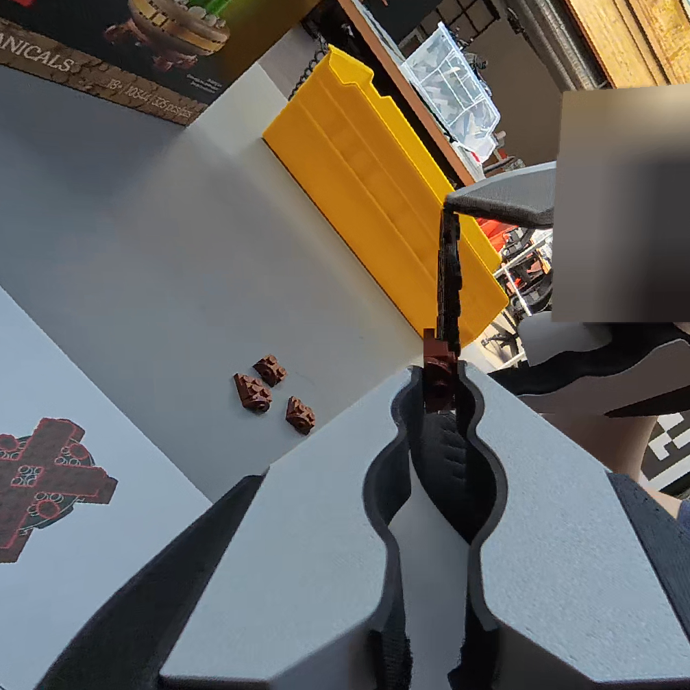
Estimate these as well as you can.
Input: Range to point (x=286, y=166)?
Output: The depth is 58.1 cm.
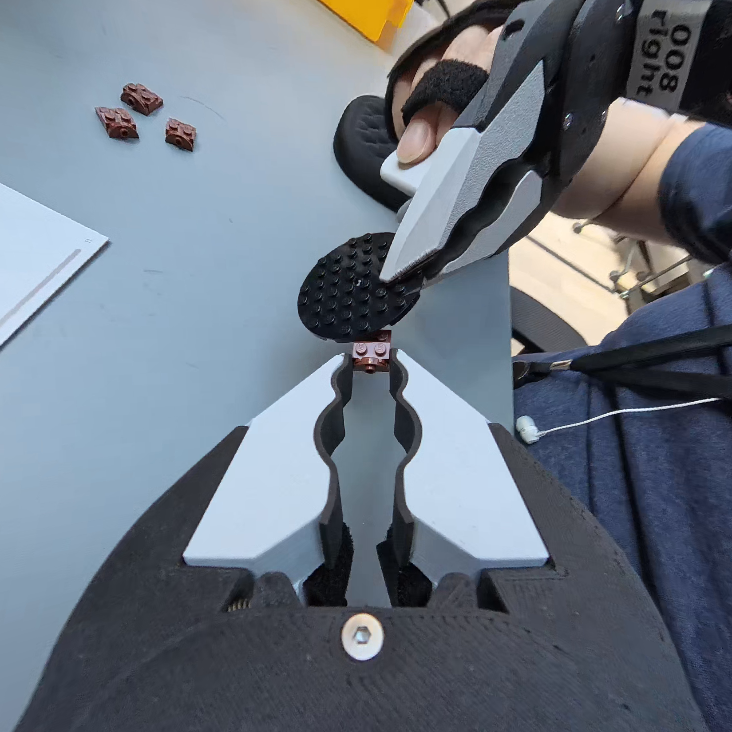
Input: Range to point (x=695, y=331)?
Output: The depth is 22.9 cm.
